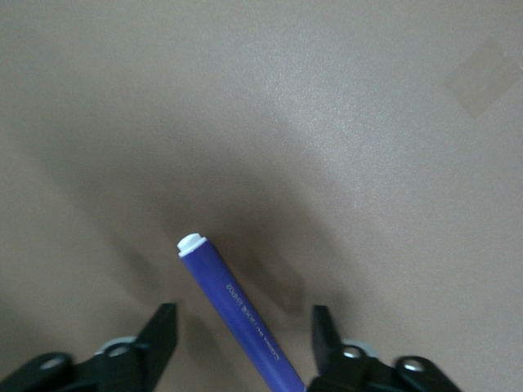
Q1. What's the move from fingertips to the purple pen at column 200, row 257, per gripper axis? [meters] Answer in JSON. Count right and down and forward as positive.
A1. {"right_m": -0.02, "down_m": -0.04, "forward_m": -0.02}

